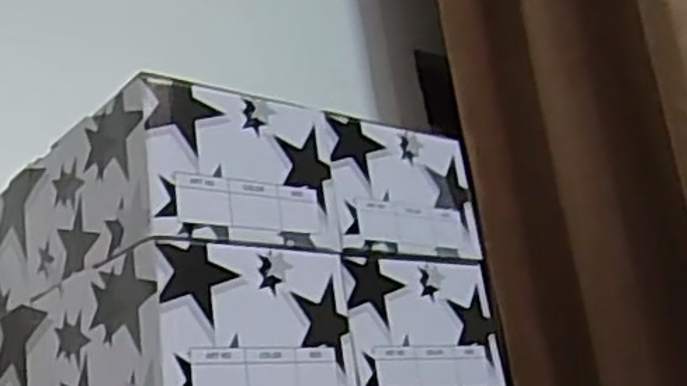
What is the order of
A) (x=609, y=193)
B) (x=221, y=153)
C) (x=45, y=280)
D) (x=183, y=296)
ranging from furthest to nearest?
(x=609, y=193)
(x=45, y=280)
(x=221, y=153)
(x=183, y=296)

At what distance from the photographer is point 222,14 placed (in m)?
1.06

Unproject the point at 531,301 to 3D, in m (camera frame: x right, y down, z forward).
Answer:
(0.205, 0.119, 0.951)

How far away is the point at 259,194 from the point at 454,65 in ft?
1.74

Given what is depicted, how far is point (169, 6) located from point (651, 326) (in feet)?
2.17

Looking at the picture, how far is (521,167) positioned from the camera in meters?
0.96

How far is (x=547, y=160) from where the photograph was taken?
945 millimetres

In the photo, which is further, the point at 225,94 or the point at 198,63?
the point at 198,63

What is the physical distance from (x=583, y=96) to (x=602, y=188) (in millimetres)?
98

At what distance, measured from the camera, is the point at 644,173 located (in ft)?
2.74

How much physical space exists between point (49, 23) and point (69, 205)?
528mm

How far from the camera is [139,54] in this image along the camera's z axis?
1043 millimetres

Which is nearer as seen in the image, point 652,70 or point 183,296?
point 183,296

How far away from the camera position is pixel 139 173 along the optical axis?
485 mm

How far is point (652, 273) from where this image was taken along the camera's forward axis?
2.731 feet

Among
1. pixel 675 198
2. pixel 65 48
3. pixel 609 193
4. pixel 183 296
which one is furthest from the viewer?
pixel 65 48

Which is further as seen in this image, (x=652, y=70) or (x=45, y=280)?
(x=652, y=70)

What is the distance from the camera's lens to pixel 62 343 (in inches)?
20.97

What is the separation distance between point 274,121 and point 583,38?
0.46 m

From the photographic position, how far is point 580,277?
91.5 centimetres

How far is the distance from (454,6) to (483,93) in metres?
0.11

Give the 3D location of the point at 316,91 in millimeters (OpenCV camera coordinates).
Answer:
(-35, -128, 1074)

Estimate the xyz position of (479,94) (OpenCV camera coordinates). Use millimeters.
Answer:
(154, -112, 990)
